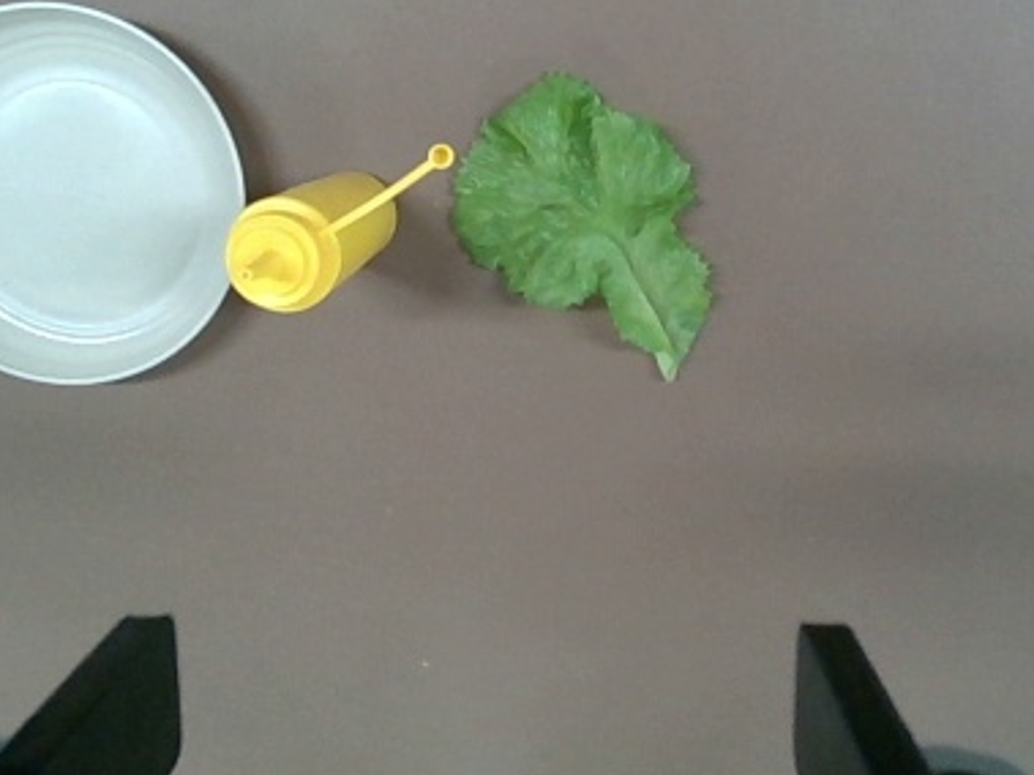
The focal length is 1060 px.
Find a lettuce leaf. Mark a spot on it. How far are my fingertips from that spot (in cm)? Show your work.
Where the fingertips would meet: at (496, 648), depth ≈ 16.4 cm
Lettuce leaf: at (574, 189), depth ≈ 54.8 cm
Ahead = object depth − fingertip depth = 54.8 − 16.4 = 38.4 cm
Right of the fingertips ≈ 1.5 cm
Down from the fingertips ≈ -9.8 cm
Total distance = √(ahead² + right² + down²) = √(38.4² + 1.5² + (-9.8)²) = 39.7 cm
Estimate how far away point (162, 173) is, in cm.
55.6
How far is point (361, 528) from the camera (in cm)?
59.7
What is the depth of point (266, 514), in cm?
59.6
